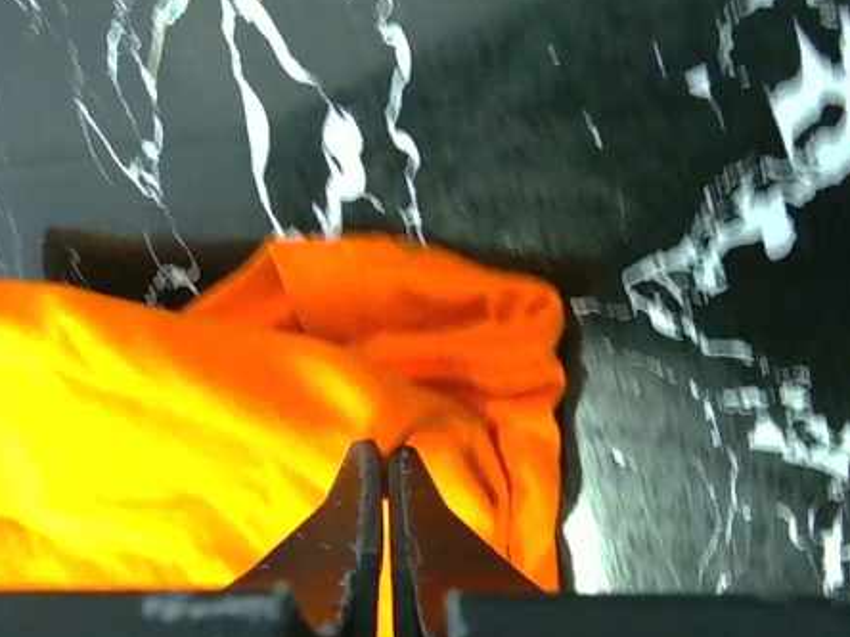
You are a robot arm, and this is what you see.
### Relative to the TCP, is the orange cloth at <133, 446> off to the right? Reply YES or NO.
NO.

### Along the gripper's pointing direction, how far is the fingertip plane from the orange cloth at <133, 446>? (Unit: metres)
Estimated 0.049 metres.

